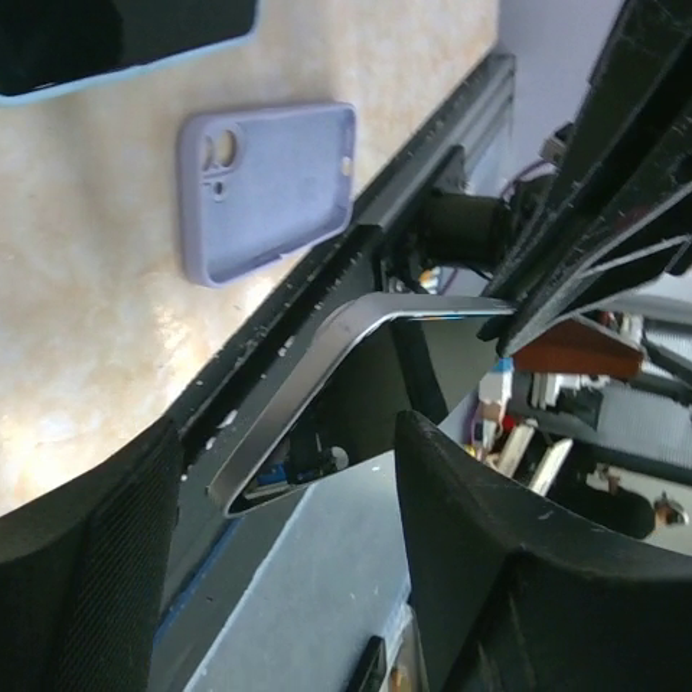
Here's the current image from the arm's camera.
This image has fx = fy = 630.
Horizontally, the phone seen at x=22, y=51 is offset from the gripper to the left.
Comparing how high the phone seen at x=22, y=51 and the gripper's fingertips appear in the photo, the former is higher.
